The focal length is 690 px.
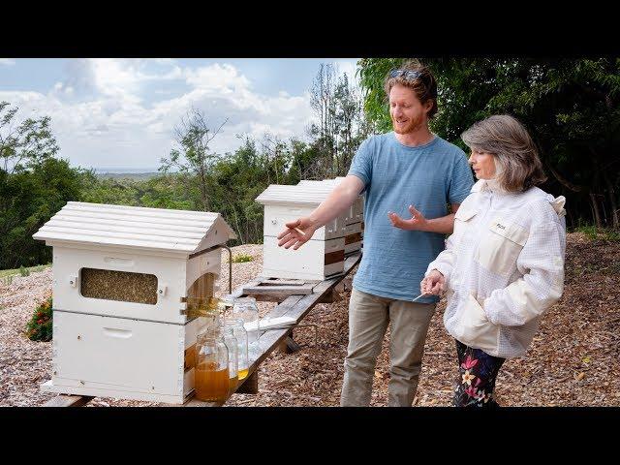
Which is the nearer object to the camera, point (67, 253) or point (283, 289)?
point (67, 253)

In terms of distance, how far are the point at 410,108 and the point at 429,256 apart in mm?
632

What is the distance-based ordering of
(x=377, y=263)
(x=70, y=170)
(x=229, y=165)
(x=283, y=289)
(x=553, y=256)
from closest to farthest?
(x=553, y=256) → (x=377, y=263) → (x=283, y=289) → (x=229, y=165) → (x=70, y=170)

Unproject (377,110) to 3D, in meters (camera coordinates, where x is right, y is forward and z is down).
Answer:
(0.91, 9.23, -1.64)

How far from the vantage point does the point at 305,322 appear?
22.2 feet

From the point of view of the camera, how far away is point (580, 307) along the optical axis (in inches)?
267

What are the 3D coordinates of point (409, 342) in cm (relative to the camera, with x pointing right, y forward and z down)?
(43, 294, 47)

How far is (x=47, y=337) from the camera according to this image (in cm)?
675

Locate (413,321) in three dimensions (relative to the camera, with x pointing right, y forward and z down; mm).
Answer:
(439, 2922, 378)

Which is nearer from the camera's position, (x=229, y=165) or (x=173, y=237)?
(x=173, y=237)

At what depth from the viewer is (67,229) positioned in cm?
255

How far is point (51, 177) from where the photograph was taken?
2016cm

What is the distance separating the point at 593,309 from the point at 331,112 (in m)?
8.25

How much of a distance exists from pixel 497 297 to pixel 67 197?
19.3 m

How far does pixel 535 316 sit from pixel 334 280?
2643 mm

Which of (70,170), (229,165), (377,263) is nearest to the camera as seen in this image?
(377,263)

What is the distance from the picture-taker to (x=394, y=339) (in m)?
2.97

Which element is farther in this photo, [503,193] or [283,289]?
[283,289]

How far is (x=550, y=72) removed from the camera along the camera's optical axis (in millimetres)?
8656

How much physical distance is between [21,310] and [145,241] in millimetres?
6469

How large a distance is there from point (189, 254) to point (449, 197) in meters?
1.17

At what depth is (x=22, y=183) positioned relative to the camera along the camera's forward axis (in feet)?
62.1

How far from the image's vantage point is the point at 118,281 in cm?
254
